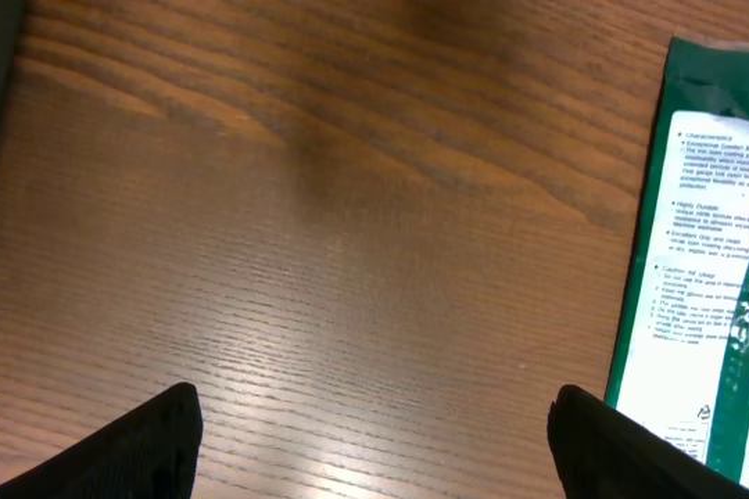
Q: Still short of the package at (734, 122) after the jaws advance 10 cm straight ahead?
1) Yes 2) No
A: 1) Yes
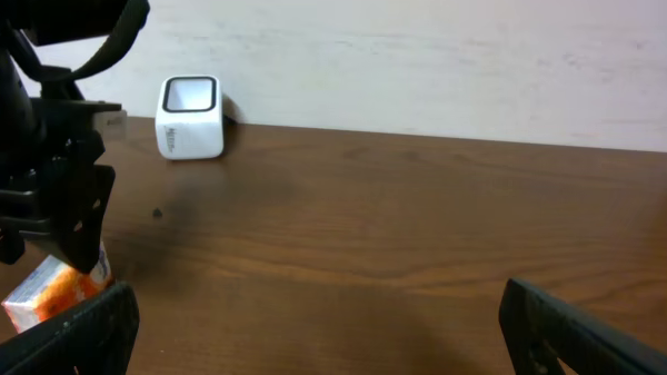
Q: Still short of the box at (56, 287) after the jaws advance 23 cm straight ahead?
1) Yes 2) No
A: 2) No
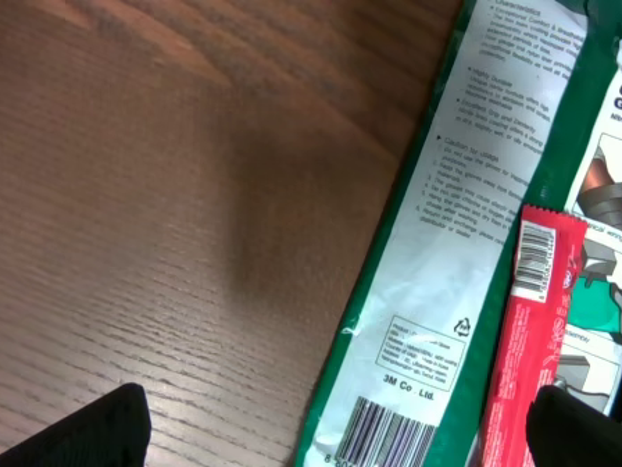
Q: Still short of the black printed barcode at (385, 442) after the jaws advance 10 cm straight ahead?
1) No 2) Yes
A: 1) No
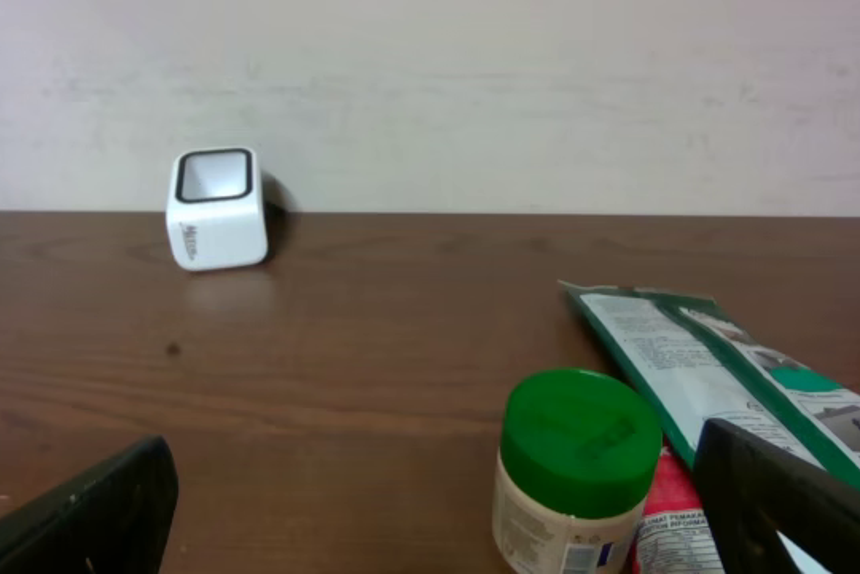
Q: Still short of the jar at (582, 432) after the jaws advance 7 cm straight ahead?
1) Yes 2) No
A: 1) Yes
